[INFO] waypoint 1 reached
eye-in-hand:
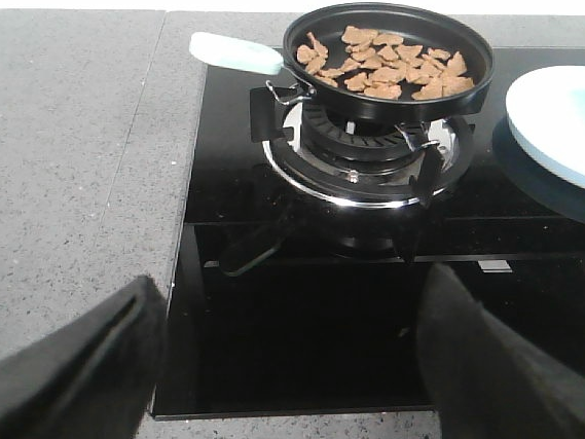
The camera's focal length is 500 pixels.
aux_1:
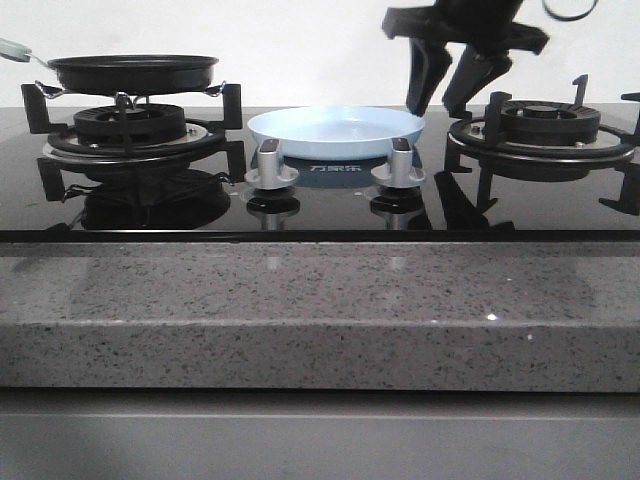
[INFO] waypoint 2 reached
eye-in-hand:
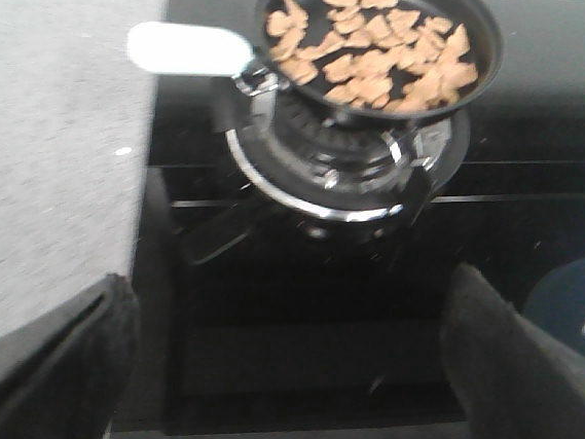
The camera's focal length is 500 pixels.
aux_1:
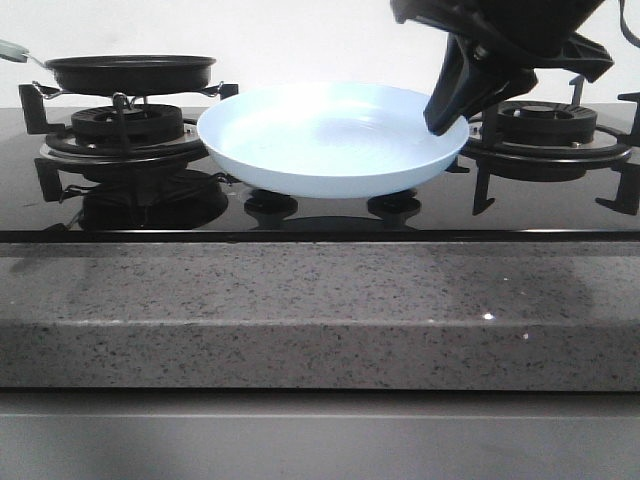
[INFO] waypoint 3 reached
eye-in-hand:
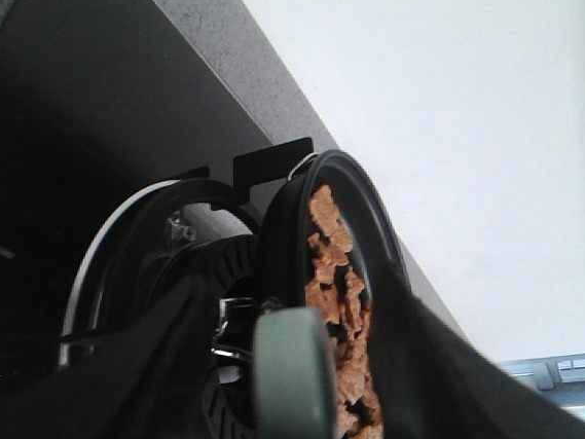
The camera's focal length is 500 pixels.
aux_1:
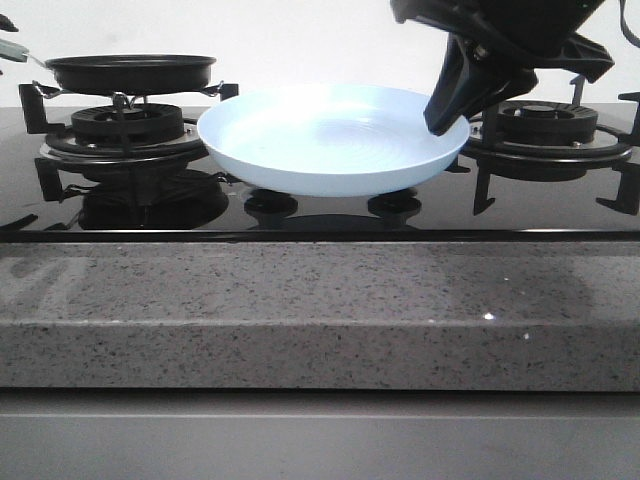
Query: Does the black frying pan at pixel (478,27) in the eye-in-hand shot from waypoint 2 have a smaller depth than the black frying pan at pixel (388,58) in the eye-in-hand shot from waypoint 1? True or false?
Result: True.
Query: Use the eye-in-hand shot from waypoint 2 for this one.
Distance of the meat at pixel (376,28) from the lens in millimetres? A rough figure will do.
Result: 343
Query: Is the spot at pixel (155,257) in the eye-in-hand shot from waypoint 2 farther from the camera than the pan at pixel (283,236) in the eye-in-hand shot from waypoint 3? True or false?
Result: True.
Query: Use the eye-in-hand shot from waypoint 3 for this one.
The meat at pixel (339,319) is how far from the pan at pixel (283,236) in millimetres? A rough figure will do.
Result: 73
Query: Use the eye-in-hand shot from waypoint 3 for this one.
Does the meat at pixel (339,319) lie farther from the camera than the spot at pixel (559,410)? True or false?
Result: True.
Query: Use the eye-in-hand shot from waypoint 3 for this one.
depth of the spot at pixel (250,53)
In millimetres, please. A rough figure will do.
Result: 382
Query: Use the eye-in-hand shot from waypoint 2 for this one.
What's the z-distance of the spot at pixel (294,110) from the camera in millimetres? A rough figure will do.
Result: 349
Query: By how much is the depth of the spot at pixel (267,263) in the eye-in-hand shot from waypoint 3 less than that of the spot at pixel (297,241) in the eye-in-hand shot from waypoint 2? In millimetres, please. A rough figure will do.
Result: 144
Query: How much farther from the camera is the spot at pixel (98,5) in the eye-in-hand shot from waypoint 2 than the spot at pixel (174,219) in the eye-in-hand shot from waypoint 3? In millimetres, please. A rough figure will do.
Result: 210
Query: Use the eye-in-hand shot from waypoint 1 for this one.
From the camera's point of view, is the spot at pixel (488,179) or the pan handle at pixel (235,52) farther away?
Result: spot at pixel (488,179)
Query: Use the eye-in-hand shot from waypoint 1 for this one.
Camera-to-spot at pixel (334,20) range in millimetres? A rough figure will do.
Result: 444
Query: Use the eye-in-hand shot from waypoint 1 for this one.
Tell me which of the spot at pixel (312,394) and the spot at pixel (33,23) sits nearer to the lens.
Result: spot at pixel (312,394)
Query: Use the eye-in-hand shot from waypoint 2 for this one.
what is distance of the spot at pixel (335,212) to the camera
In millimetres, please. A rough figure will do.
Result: 340
